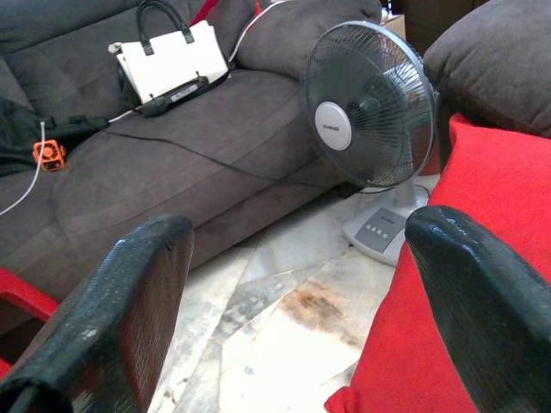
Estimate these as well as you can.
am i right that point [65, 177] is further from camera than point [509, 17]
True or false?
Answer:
true
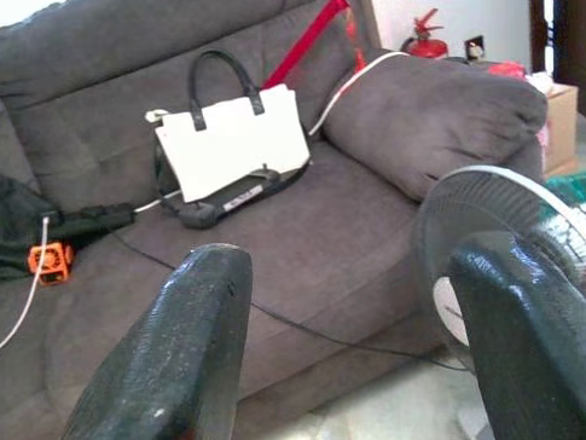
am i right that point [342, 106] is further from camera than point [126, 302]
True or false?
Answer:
true
